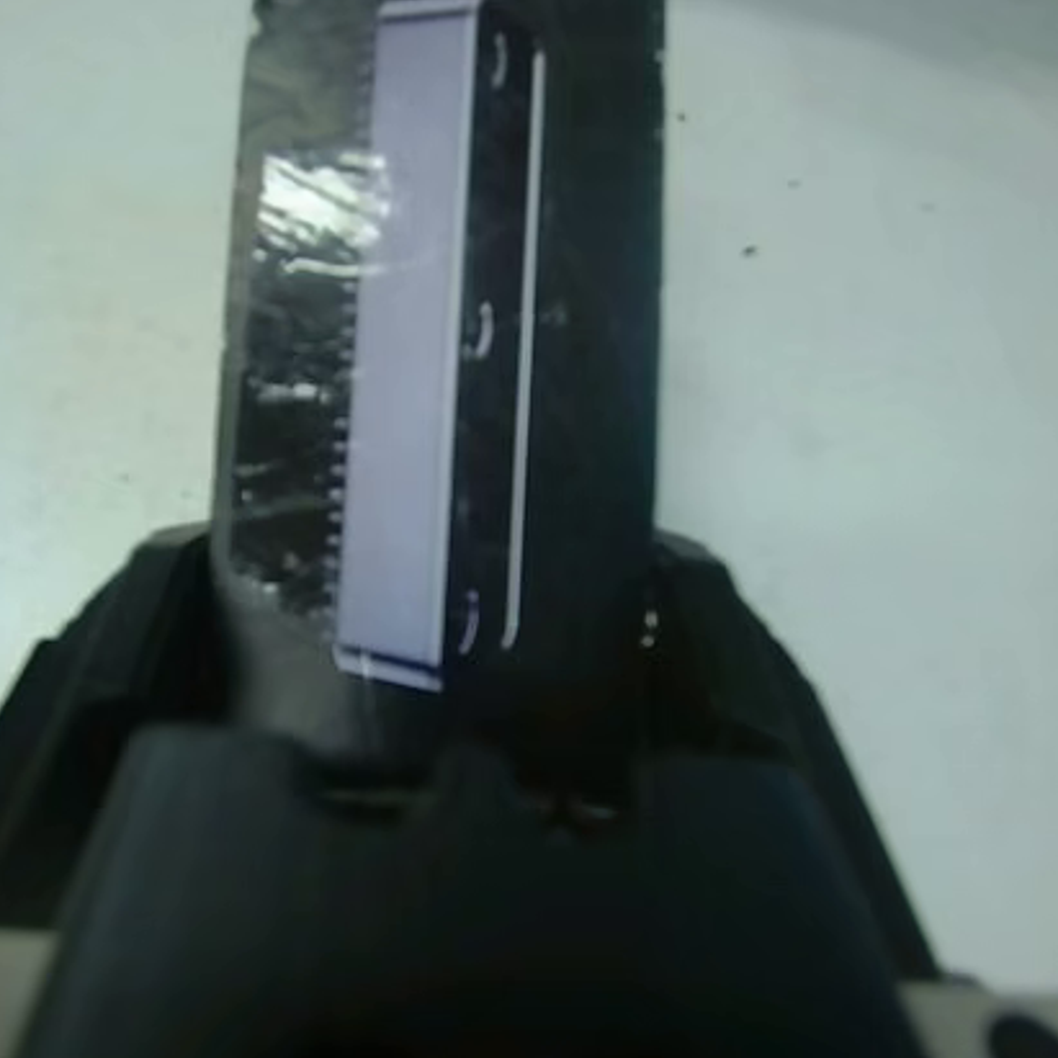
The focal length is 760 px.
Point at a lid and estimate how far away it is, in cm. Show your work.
Location: (431, 343)
Opposite edges: (226, 369), (656, 381)
Size in the image = √((656 − 226)² + (381 − 369)²) = 430 px
Actual size ≈ 5.9 cm
Depth = focal length × actual size / size in the image = 760 × 5.9 / 430 = 10.4 cm
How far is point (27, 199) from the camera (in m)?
0.164
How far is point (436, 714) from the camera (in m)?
0.092
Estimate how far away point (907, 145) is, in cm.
20.8
